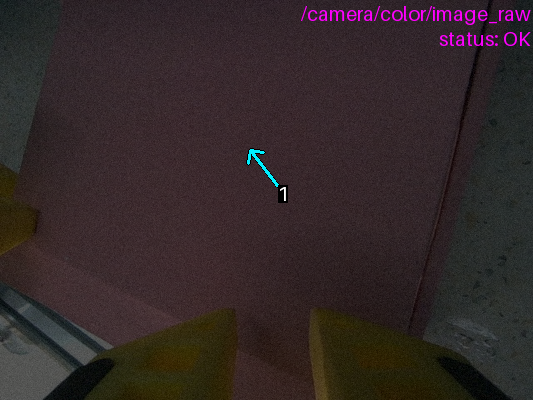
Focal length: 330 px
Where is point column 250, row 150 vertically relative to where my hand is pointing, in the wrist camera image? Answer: 1.6 in up in the wrist view.
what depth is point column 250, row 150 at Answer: It's 4.3 in away.
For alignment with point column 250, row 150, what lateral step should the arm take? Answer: My estimate is 0.3 in left.
